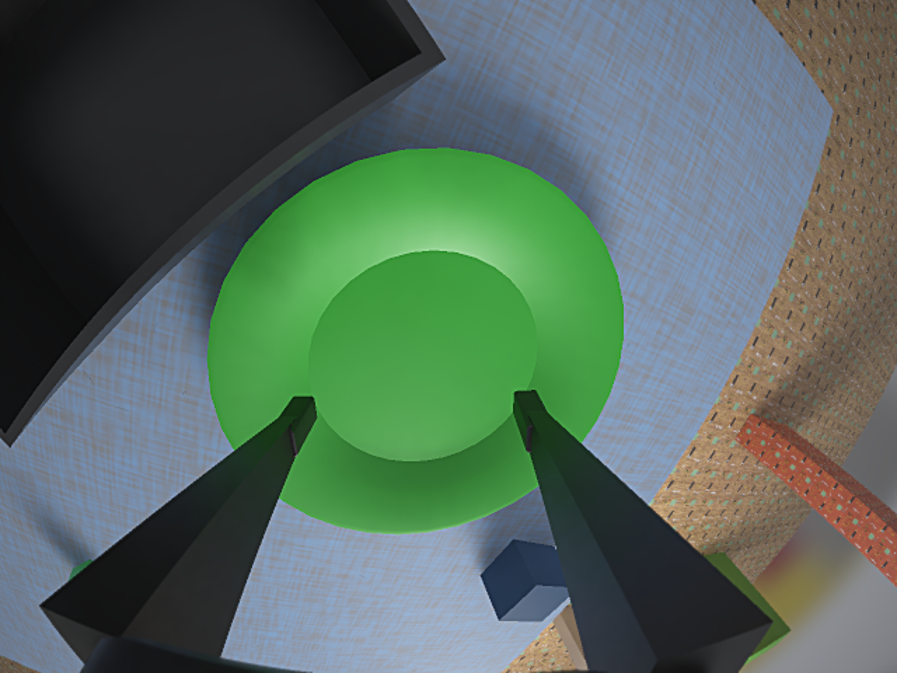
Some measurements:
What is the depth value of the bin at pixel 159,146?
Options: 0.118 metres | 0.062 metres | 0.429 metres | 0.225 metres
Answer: 0.118 metres
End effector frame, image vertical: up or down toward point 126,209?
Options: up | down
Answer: up
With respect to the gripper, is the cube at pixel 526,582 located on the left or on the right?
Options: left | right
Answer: right
